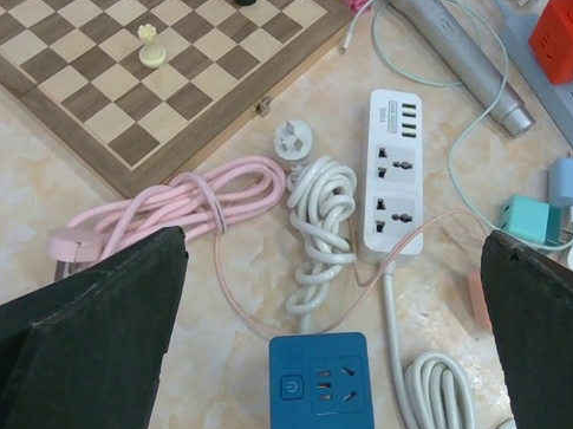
Query: Does the white power strip near (395, 168) fail to be farther from the lens than the blue power strip near (318, 363)?
Result: No
Query: If this image were split down the middle into two tiles, which tile would lack the white power strip near (395, 168), right or left?
Result: Left
Query: A helper must lay a rope straight from the camera to one object. Which requires the shortest rope, the white power strip near (395, 168) or the blue power strip near (318, 363)?
Result: The blue power strip
Query: To crop the white power strip near (395, 168) out of the photo while keeping the blue power strip near (318, 363), which edge should you trim from: top or bottom?
Result: Top
Query: A scan reads the image's pixels row by row starting from the top. Which does it reach first, the white power strip near (395, 168) or the blue power strip near (318, 363)?
Result: The white power strip
